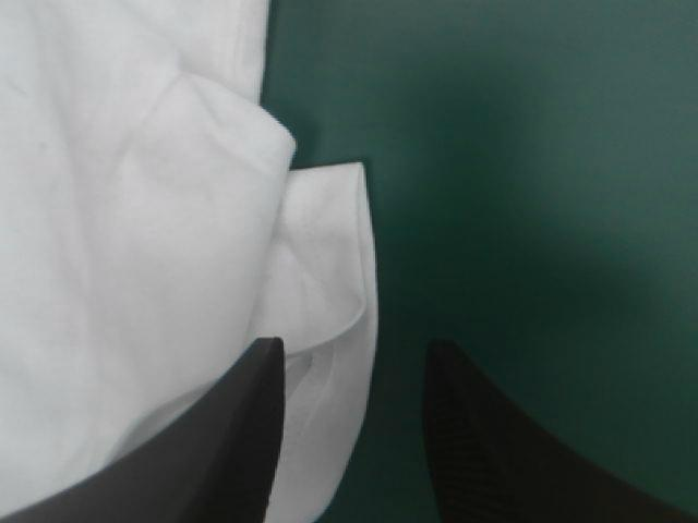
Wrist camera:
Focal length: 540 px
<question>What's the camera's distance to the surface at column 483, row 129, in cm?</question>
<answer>13.5 centimeters</answer>
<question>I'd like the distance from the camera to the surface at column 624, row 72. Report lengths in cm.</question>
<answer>12.6 centimeters</answer>
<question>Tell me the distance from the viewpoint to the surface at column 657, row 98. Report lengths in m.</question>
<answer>0.125 meters</answer>
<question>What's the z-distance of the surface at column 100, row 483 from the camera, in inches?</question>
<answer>2.6 inches</answer>
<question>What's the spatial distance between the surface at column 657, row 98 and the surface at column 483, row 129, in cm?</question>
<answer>3.9 centimeters</answer>
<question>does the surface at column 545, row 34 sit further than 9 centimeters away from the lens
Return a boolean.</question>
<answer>true</answer>
